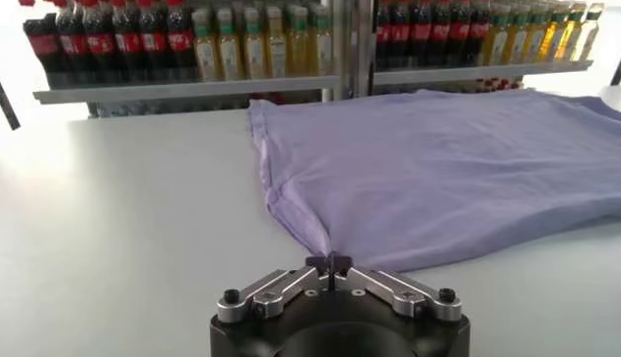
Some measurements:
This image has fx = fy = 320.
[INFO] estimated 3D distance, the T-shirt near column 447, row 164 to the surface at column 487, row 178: 4.6 cm.
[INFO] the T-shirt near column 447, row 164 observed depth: 37.4 cm.
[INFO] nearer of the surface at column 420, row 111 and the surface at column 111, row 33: The surface at column 420, row 111.
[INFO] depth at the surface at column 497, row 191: 32.2 cm.
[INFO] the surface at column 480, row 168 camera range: 36.4 cm.
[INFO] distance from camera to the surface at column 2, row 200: 31.2 cm.
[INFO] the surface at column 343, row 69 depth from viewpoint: 102.2 cm.
